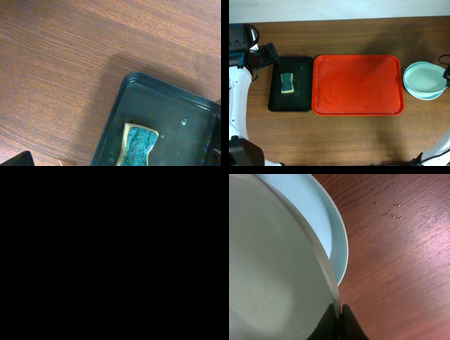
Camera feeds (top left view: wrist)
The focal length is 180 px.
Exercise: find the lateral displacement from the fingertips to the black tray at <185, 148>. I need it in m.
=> Just about 0.113 metres right.
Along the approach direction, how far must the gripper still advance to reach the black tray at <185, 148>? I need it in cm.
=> 16.7 centimetres forward.
